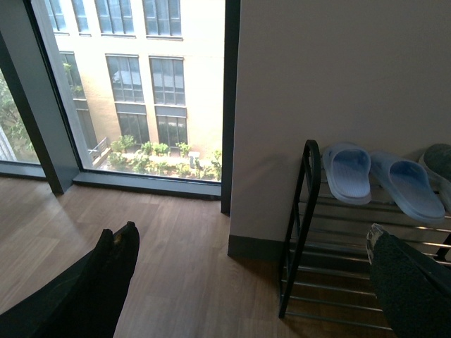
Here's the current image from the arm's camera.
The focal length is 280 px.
How much is the width of the pale blue slide near (347,162)? Give it in m.
=> 0.085 m.
